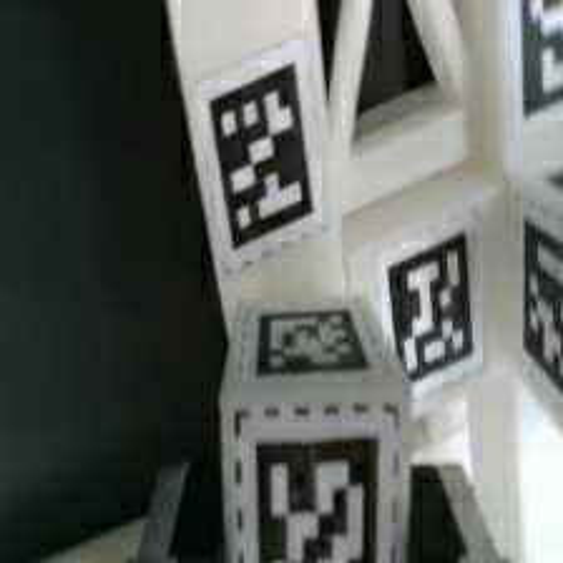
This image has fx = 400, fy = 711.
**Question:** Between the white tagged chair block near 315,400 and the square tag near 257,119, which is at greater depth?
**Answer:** square tag

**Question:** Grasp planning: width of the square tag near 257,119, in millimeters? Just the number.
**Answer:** 27

